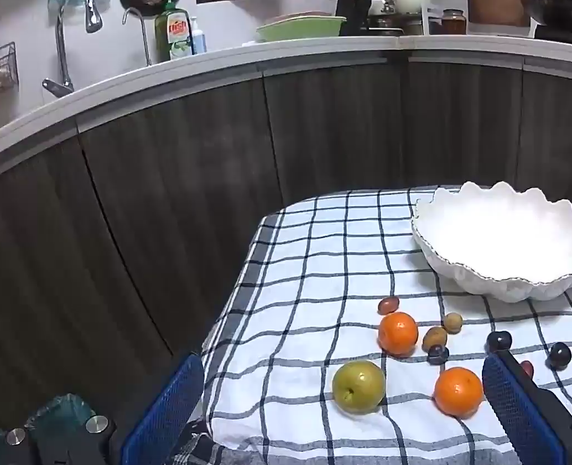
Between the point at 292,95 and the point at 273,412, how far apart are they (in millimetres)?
661

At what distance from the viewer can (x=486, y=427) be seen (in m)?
0.220

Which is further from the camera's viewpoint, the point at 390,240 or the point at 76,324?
the point at 76,324

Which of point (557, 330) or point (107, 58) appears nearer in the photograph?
point (557, 330)

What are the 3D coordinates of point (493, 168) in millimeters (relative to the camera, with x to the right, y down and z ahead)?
(522, -175, 741)

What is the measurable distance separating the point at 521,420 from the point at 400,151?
1020 mm

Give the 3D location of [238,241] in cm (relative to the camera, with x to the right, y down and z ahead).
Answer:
(-11.1, 2.0, 78.8)

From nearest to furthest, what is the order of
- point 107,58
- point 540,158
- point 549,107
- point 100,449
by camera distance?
point 100,449 → point 549,107 → point 540,158 → point 107,58

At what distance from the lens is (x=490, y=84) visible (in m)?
0.655

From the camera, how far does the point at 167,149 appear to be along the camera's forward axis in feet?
2.066

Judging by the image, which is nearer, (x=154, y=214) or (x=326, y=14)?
(x=154, y=214)

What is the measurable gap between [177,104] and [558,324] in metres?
0.712

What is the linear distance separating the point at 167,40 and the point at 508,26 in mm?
1201

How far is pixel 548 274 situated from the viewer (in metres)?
0.358

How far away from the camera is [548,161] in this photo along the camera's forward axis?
1.964 ft

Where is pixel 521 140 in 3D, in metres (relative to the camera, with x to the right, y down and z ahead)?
(0.545, -0.233, 0.644)

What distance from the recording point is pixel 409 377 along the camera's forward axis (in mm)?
292

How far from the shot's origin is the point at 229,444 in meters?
0.258

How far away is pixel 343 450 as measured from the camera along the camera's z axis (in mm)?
239

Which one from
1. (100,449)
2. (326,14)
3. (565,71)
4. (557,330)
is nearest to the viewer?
(100,449)

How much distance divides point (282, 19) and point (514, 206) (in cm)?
93.0

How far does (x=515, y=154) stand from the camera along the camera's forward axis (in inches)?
26.40

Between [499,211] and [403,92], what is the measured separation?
55.8 cm
